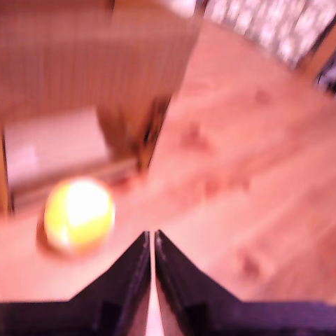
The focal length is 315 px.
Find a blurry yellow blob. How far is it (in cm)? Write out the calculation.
Location: (79, 216)
Edge pixels: (44, 215), (114, 215)
Size in the image = 114 - 44 = 70 px
True size: about 5.7 cm
Depth = focal length * true size / size in the image = 315 * 5.7 / 70 = 25.6 cm
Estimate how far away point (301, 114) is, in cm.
51.2
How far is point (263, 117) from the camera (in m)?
0.481
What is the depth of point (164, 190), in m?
0.340
